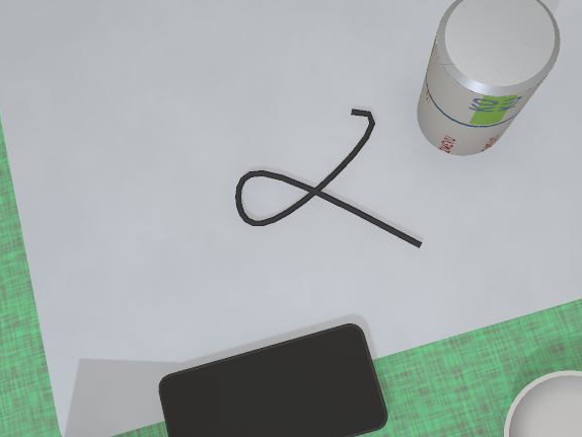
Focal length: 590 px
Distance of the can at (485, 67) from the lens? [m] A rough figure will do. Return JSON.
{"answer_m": 0.32}
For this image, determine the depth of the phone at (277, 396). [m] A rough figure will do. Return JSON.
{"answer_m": 0.41}
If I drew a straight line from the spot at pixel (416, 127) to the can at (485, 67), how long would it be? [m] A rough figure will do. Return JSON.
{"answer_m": 0.12}
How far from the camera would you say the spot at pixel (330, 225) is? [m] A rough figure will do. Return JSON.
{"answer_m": 0.43}
